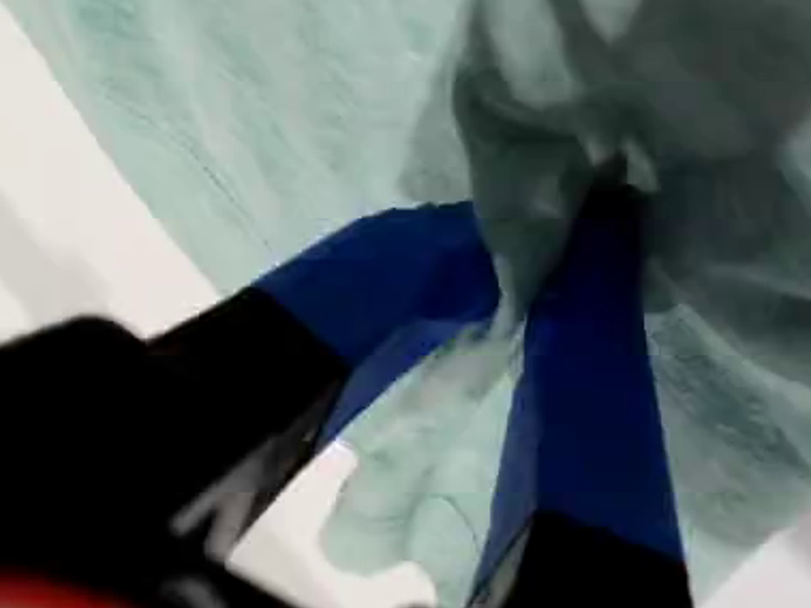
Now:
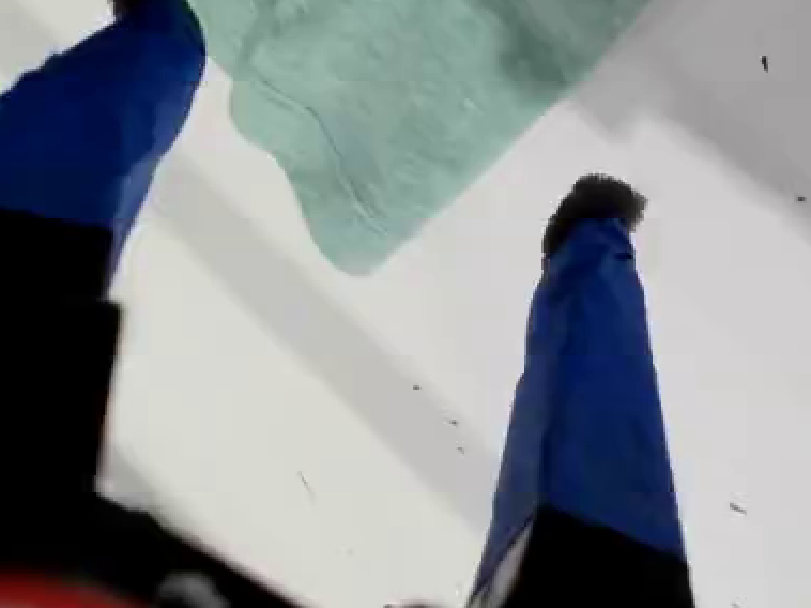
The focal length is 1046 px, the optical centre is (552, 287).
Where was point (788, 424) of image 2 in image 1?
out of view
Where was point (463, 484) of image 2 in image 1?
out of view
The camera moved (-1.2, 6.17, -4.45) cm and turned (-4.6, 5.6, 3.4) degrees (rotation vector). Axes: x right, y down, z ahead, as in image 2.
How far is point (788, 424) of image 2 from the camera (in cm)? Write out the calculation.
Same point in image 1: out of view, so can't triangulate
Depth ~ 23.0 cm
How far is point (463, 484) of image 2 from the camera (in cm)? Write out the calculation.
Same point in image 1: out of view, so can't triangulate
Depth ~ 29.7 cm
